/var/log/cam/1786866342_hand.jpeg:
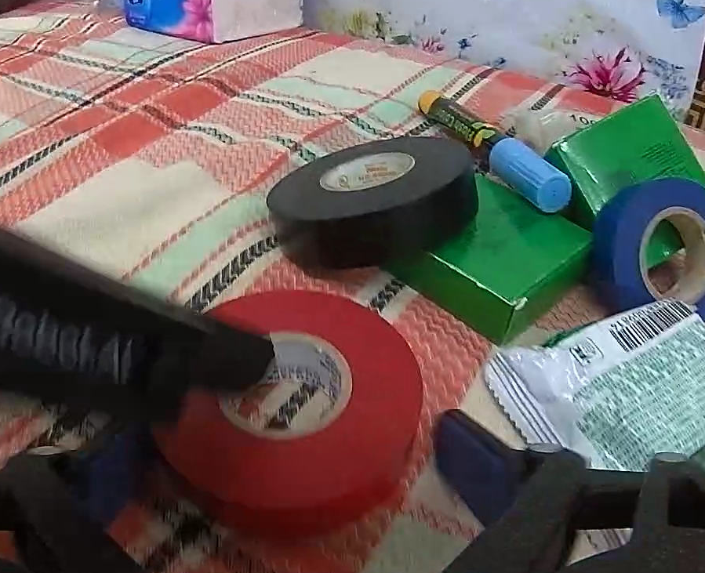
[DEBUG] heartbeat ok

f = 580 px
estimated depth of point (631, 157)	24 cm
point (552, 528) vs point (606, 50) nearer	Point (552, 528)
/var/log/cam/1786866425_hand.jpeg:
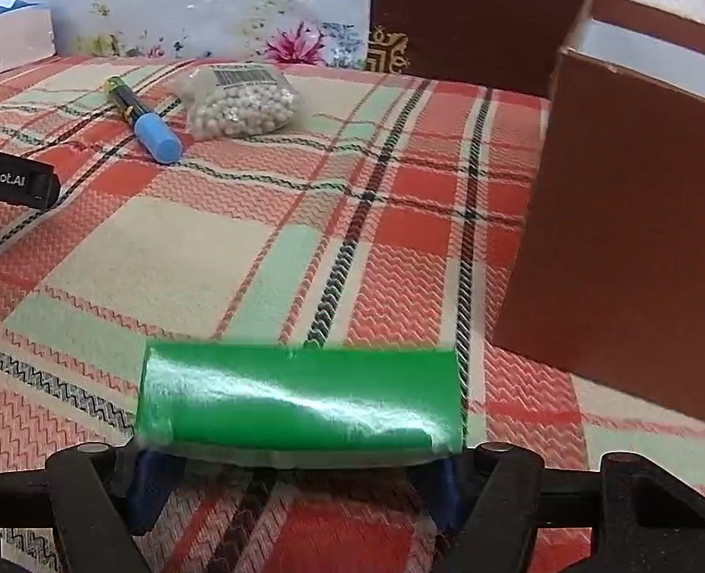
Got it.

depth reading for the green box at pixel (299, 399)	10 cm
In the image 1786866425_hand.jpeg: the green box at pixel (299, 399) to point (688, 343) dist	14 cm
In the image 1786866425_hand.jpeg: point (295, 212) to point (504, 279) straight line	10 cm
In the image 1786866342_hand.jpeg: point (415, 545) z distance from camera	16 cm
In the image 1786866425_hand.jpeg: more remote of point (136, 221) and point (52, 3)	Point (52, 3)
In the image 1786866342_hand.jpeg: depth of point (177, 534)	15 cm
